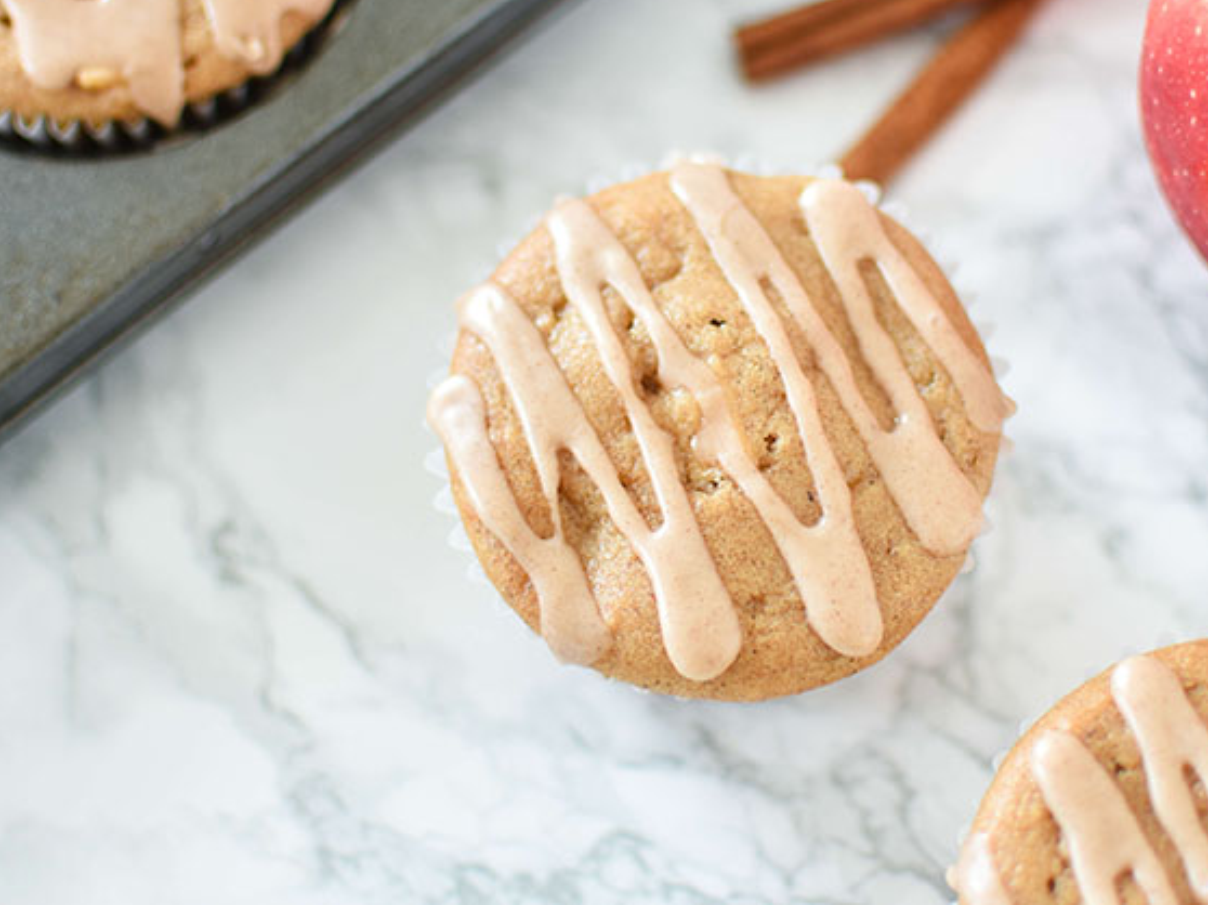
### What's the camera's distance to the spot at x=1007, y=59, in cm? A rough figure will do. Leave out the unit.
32

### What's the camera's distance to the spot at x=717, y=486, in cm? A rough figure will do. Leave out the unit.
27

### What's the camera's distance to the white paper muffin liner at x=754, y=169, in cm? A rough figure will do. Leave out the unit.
31

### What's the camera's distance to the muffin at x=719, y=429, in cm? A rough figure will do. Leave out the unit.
27

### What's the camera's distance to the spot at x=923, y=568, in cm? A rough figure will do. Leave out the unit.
28

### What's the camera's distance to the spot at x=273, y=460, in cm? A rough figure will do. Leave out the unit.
30

